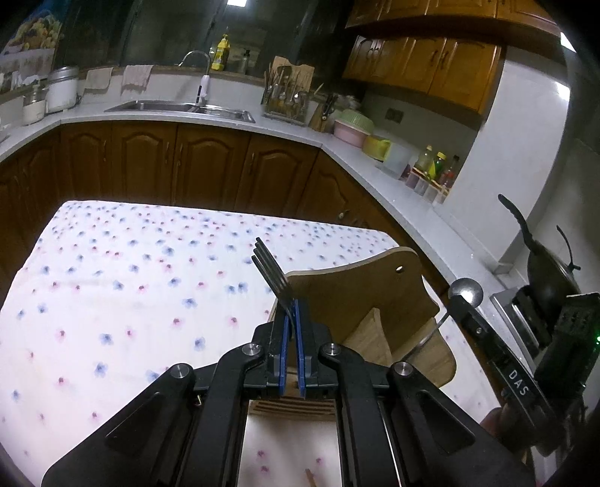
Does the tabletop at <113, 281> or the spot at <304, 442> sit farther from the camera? the tabletop at <113, 281>
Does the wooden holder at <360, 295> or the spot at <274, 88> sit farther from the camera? the spot at <274, 88>
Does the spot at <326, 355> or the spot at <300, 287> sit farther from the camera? the spot at <300, 287>
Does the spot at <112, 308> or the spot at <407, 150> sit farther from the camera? the spot at <407, 150>
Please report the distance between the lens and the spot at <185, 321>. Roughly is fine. around 9 inches
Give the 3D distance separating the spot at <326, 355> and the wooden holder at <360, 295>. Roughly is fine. around 3 inches
